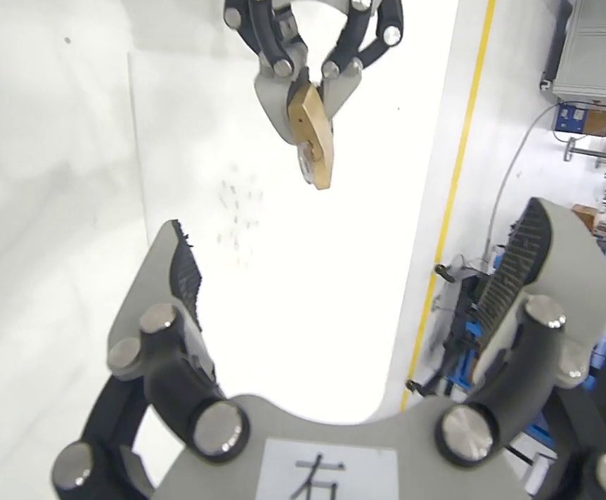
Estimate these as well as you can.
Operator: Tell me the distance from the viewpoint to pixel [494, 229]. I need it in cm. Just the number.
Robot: 292.1
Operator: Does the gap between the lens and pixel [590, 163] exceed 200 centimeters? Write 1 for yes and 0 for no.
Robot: 1
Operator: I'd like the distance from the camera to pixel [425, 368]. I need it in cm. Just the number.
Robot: 288.7
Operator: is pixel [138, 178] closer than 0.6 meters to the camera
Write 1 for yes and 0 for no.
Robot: 1
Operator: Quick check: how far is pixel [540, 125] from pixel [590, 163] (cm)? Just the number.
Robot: 305.1
